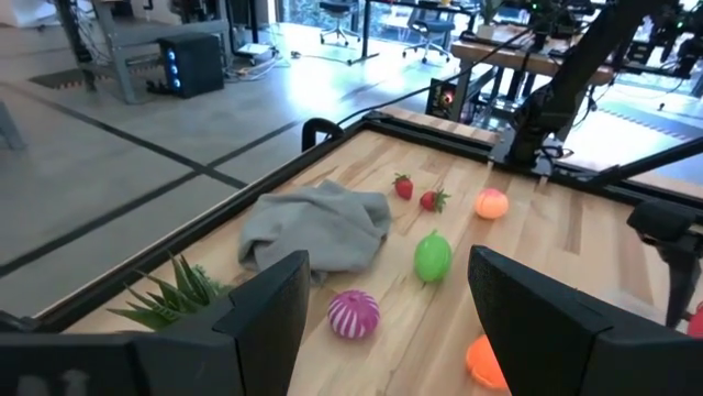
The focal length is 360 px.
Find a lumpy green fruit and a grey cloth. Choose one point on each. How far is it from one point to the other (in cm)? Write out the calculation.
Lumpy green fruit: pixel (433, 251), depth ≈ 46.0 cm
Grey cloth: pixel (327, 220), depth ≈ 48.2 cm
Gap in the image plane ≈ 14.3 cm
Depth gap = 48.2 - 46.0 = 2.2 cm
Distance = √(gap in the image plane² + depth gap²) = √(14.3² + 2.2²) = 14.5 cm
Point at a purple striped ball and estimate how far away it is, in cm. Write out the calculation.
Pixel: (353, 311)
Edge pixels: (327, 314), (379, 314)
Size in the image = 379 - 327 = 52 px
Physical size ≈ 5.6 cm
Distance from the camera = focal length · physical size / size in the image = 360 · 5.6 / 52 = 38.8 cm
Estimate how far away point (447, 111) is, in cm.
253.8
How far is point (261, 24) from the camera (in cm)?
506.0
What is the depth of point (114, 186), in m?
2.086
